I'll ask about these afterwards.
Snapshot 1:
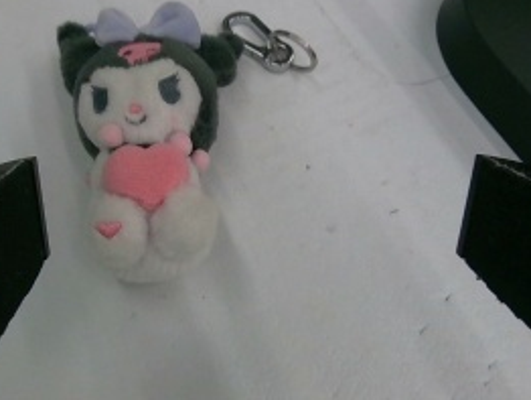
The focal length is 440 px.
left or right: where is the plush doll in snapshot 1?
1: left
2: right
1
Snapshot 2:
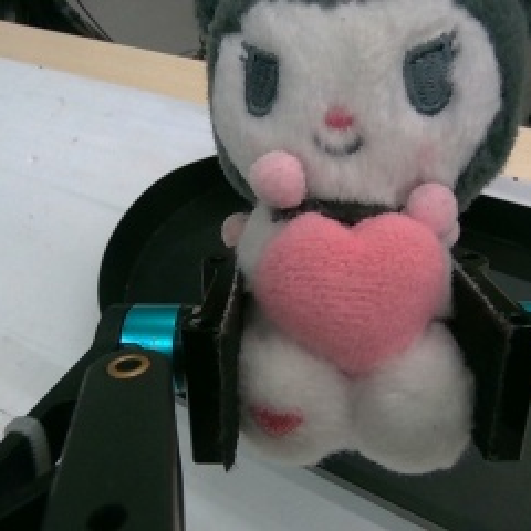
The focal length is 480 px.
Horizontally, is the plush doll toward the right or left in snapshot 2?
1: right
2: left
1
